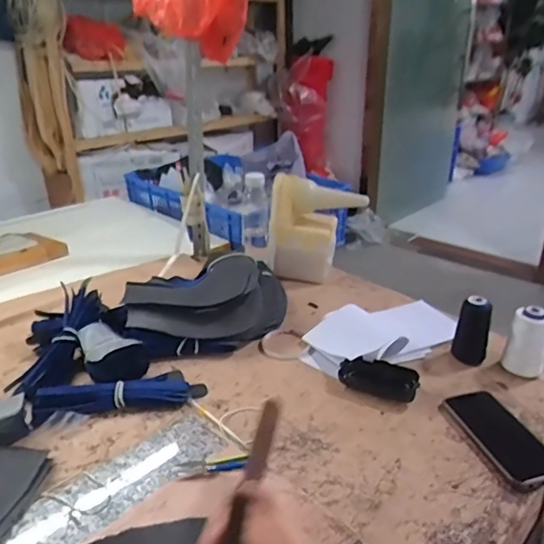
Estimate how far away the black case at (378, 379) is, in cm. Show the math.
Endpoints: (339, 367), (417, 389)
True span ≈ 11.7 cm
Span in pixels = √((417 − 339)² + (389 − 367)²) = 81 px
Focal length ≈ 500 px
Depth = focal length × true span ÷ span in pixels = 500 × 11.7 ÷ 81 = 72.2 cm
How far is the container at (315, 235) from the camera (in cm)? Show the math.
Endpoints: (310, 179), (282, 278)
True span ≈ 21.1 cm
Span in pixels = √((310 − 282)² + (278 − 179)²) = 103 px
Depth = focal length × true span ÷ span in pixels = 500 × 21.1 ÷ 103 = 102.4 cm
